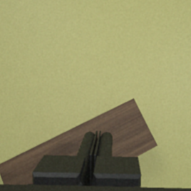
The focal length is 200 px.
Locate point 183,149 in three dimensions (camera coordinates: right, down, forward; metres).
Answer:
(0.073, 0.044, 0.166)

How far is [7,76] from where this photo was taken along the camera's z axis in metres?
0.178

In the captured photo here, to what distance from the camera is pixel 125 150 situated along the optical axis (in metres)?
0.140

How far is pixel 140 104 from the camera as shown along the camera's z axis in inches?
6.75

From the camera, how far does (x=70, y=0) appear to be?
18.5cm

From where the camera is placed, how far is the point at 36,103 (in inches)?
6.88

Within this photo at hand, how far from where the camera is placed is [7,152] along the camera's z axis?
171 mm

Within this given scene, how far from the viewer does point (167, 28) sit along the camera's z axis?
0.179 m

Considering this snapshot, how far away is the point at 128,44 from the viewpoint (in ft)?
0.584

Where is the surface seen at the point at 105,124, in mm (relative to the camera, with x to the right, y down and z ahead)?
(7, 20, 142)

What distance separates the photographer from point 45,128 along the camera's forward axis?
0.172 metres
